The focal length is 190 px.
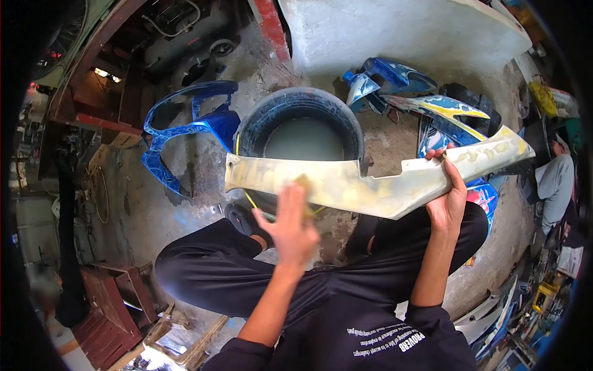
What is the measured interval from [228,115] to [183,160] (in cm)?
44.2

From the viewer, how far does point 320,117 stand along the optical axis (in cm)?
59.4

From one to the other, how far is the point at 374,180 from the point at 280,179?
191mm

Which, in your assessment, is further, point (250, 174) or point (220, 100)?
point (220, 100)

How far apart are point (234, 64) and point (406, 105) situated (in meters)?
0.80

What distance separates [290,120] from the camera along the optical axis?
23.41 inches

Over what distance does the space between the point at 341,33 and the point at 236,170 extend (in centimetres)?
46.2

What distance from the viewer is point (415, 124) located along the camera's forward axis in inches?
24.77

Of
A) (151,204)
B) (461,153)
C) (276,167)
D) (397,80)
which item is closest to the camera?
(461,153)

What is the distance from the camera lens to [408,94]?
64.5cm

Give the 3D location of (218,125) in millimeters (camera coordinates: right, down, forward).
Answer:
(-236, -189, 488)

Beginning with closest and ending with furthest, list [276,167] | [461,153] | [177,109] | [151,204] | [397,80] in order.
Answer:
[461,153] < [276,167] < [397,80] < [177,109] < [151,204]

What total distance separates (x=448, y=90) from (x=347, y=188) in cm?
73.6

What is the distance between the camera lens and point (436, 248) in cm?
25.6

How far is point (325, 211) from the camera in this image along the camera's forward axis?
70.4cm

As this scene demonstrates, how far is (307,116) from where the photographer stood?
0.59 m

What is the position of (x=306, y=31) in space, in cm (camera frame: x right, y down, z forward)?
(1.6, -38.4, 33.7)

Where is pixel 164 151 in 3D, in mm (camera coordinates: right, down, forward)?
(-719, -215, 803)

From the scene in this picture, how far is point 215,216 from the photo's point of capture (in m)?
0.77

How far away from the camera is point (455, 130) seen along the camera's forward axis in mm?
501

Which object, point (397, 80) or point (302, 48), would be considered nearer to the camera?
point (302, 48)

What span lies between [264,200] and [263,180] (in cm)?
6.9
